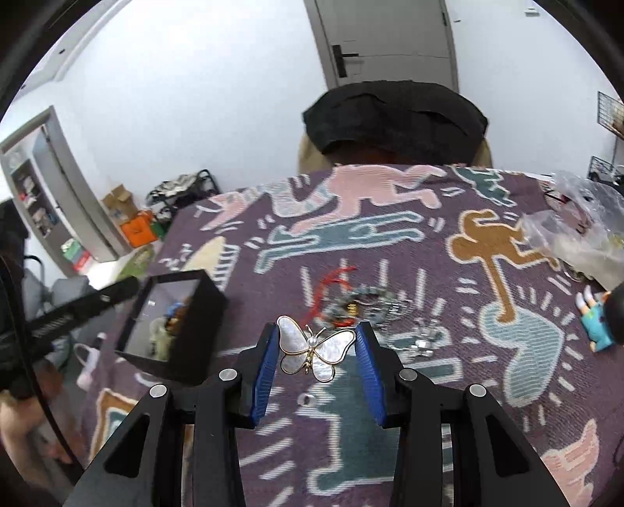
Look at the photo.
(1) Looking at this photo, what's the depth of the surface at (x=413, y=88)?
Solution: About 45.9 centimeters.
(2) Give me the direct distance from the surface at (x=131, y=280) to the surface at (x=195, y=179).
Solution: About 172.4 centimeters.
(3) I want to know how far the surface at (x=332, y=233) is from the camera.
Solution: About 33.0 centimeters.
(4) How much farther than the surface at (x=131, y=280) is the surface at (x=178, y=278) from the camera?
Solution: About 9.8 centimeters.
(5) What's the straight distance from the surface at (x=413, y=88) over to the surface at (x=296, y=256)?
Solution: About 55.5 centimeters.
